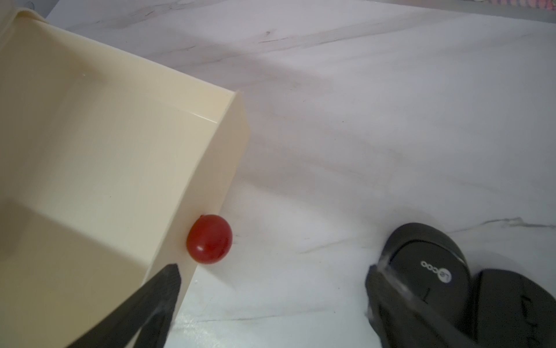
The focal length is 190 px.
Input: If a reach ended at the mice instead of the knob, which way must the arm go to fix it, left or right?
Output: left
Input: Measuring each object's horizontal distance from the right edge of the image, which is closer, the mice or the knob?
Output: the mice
